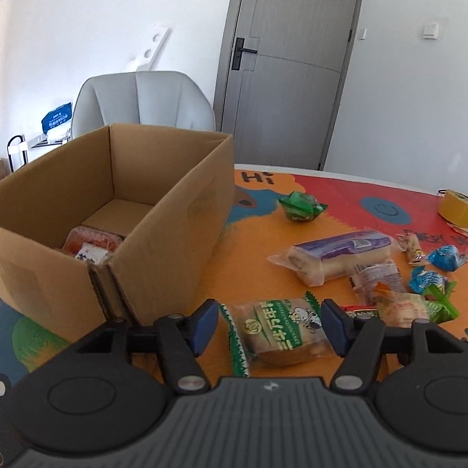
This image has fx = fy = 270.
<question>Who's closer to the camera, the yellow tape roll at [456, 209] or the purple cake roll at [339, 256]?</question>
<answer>purple cake roll</answer>
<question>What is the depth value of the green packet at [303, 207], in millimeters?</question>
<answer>300</answer>
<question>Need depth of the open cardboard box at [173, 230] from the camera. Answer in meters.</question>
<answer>0.135</answer>
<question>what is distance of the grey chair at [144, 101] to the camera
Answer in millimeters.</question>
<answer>681</answer>
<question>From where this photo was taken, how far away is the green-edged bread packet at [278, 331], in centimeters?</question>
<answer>16.7</answer>
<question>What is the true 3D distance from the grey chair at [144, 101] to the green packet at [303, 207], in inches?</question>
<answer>27.3</answer>
